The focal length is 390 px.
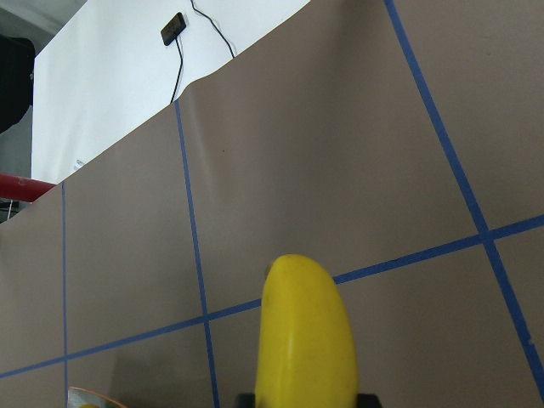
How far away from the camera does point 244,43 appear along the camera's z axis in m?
0.806

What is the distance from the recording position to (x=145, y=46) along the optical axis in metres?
1.018

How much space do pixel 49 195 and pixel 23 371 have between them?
412 millimetres

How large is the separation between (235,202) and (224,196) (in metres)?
0.024

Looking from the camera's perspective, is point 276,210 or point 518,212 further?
point 276,210

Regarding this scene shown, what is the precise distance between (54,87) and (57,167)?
30.3 centimetres

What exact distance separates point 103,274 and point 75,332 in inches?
5.55

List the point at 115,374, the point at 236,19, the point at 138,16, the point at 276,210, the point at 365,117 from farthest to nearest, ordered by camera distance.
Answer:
the point at 138,16 > the point at 236,19 > the point at 115,374 > the point at 276,210 > the point at 365,117

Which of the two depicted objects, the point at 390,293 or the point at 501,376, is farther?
the point at 390,293

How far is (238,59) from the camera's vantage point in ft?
2.143

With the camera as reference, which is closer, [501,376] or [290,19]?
[501,376]

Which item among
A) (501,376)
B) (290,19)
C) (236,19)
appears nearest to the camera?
(501,376)

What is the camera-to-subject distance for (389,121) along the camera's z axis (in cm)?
48.0

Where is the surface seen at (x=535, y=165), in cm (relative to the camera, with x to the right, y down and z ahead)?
(25.8, -3.7, 38.4)

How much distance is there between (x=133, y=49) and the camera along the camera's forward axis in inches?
41.49

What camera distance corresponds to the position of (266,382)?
0.151 metres

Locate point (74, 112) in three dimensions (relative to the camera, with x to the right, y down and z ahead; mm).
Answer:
(-599, -273, 1186)

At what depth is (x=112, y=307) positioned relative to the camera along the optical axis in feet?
2.421

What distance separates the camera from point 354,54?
1.720 feet

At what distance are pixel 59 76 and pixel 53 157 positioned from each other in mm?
285

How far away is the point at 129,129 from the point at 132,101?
3.01 inches

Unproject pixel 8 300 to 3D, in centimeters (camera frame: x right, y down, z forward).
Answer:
(-67.4, 25.0, 99.6)

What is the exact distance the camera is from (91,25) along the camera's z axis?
1.220 metres
